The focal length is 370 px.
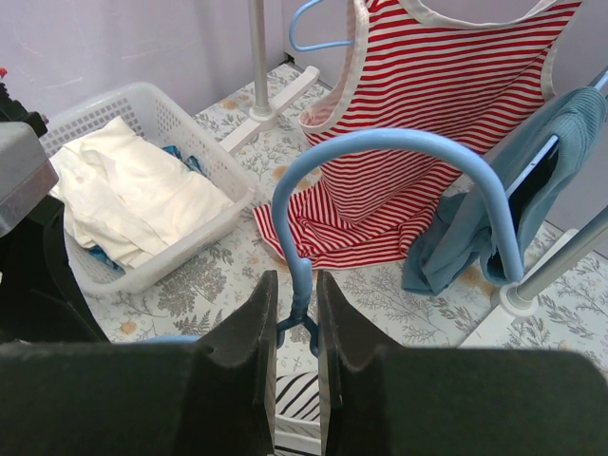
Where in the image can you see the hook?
(399, 141)

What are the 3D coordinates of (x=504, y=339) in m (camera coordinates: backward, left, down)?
(-0.539, -0.292, 0.156)

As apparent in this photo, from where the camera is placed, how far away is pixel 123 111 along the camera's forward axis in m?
0.66

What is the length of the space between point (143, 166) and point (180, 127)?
0.09m

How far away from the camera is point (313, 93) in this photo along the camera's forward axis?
821 mm

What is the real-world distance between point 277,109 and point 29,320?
24.86 inches

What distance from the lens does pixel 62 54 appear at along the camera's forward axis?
56.3 centimetres

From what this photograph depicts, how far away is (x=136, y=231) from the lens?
0.55 metres

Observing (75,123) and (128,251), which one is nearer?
(128,251)

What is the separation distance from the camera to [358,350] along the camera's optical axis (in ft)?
0.24

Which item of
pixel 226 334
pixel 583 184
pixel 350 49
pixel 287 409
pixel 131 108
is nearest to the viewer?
pixel 226 334

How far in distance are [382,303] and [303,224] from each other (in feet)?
0.57

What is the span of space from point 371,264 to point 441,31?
1.140ft

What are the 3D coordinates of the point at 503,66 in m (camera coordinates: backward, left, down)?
(-0.422, -0.227, -0.190)

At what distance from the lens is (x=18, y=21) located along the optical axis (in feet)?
1.65

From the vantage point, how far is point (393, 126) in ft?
1.41

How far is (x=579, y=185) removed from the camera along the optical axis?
0.60 m

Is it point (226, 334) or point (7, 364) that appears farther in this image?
point (226, 334)
